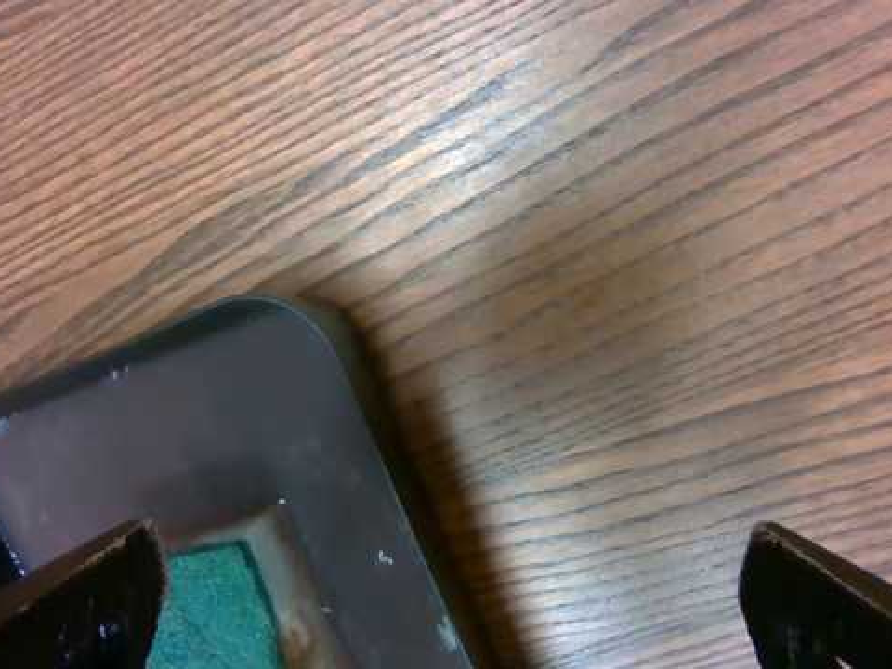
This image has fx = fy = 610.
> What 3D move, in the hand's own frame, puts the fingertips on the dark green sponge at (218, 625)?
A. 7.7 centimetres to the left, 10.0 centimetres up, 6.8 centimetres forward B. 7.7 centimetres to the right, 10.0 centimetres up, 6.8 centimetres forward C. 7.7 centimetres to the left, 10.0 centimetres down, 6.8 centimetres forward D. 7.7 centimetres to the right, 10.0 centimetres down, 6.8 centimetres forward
C. 7.7 centimetres to the left, 10.0 centimetres down, 6.8 centimetres forward
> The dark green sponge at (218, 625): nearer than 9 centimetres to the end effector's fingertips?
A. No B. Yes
A. No
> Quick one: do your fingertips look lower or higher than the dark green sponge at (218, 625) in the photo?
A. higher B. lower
A. higher
